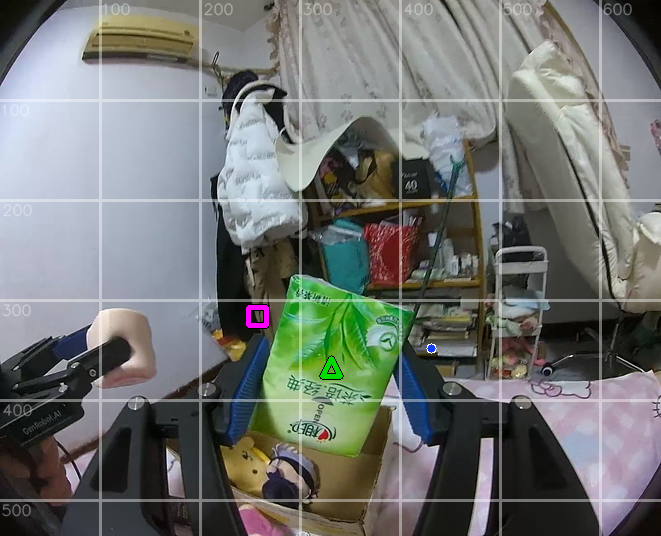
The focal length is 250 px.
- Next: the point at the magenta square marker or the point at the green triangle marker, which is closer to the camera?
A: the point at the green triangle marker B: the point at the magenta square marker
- A: the point at the green triangle marker
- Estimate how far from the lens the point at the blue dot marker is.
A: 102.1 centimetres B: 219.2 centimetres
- A: 102.1 centimetres
